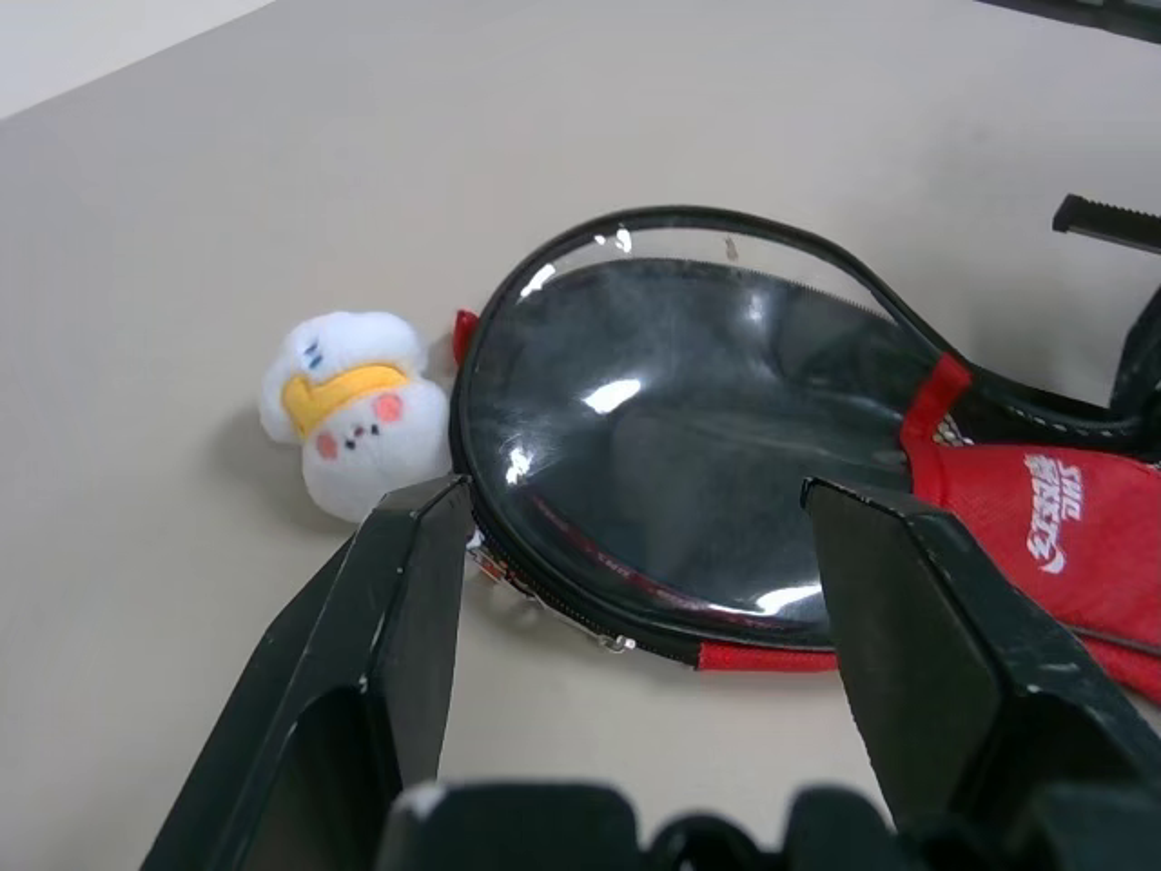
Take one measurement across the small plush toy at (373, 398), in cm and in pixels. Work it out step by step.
Real span: about 4.4 cm
Opposite edges: (294, 444), (424, 369)
Span in the image = sqrt((424 - 294)^2 + (444 - 369)^2) = 150 px
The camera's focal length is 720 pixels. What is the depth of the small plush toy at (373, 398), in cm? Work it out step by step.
Distance from the camera = focal length * real span / span in the image = 720 * 4.4 / 150 = 21.1 cm
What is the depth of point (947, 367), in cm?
23.8
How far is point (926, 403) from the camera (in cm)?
24.1
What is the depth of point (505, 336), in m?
0.236
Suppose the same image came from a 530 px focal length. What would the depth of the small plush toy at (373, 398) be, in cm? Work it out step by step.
Distance from the camera = focal length * real span / span in the image = 530 * 4.4 / 150 = 15.5 cm
